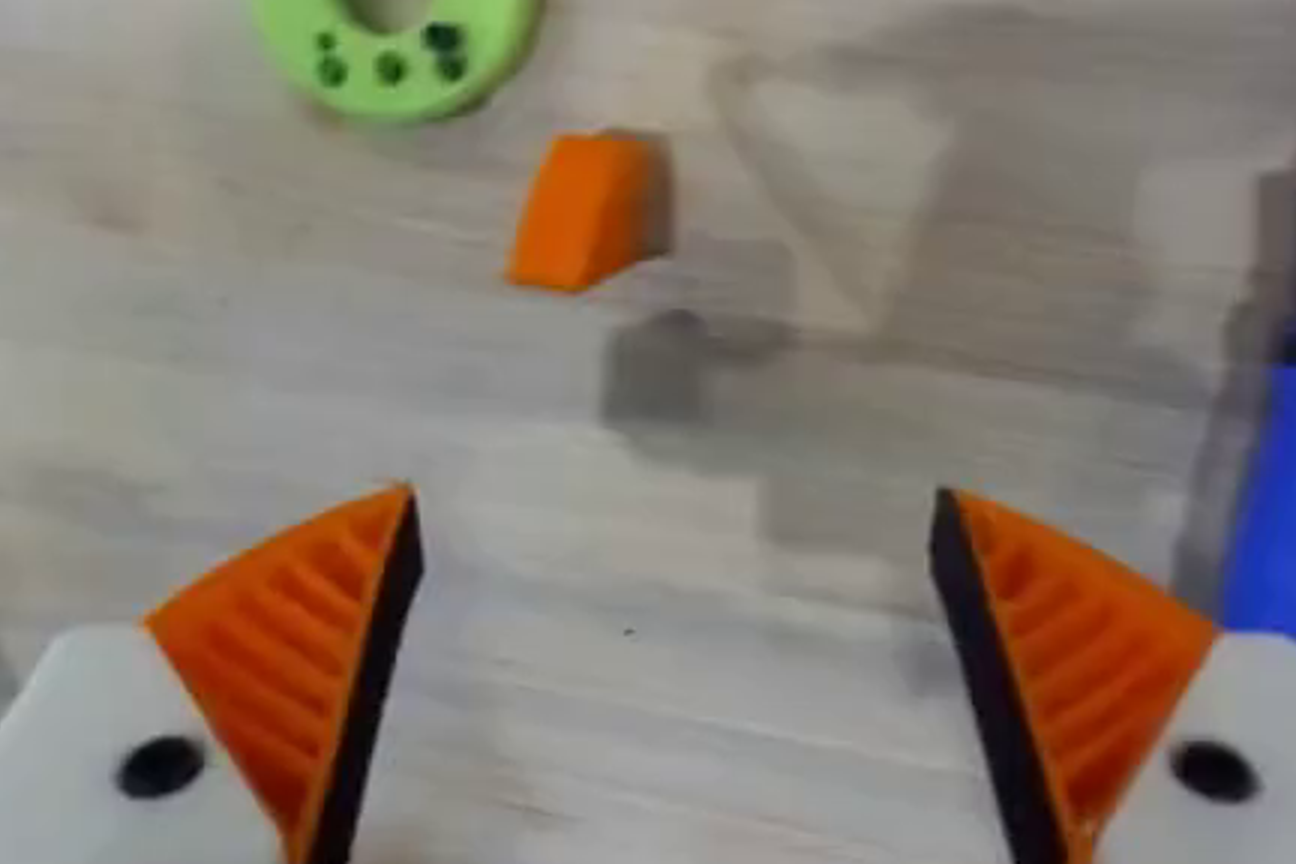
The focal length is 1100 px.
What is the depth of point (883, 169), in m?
0.34
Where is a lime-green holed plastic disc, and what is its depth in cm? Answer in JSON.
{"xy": [415, 73], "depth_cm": 33.4}
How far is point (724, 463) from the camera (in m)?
0.38
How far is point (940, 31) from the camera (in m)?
0.33
